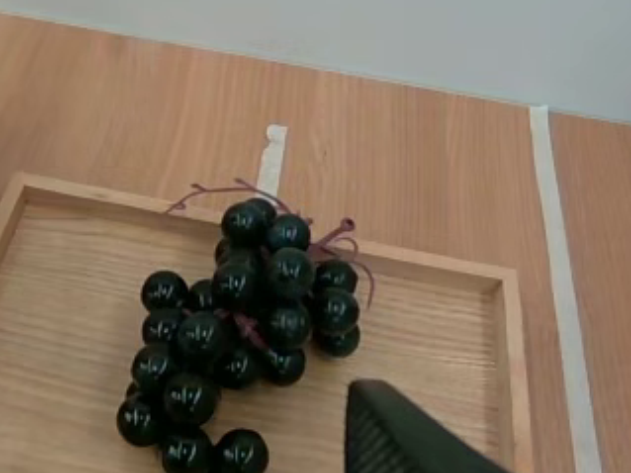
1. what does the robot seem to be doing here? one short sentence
It seems to be moving in to pick up a bunch of dark grapes from a wooden tray.
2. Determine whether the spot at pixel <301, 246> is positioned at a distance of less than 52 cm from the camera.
Yes.
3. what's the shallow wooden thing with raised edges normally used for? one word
Carrying
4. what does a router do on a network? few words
Forwards packets between networks
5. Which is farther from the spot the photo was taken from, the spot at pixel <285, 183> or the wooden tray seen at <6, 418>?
The spot at pixel <285, 183>.
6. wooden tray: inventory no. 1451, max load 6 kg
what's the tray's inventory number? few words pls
No. 1451
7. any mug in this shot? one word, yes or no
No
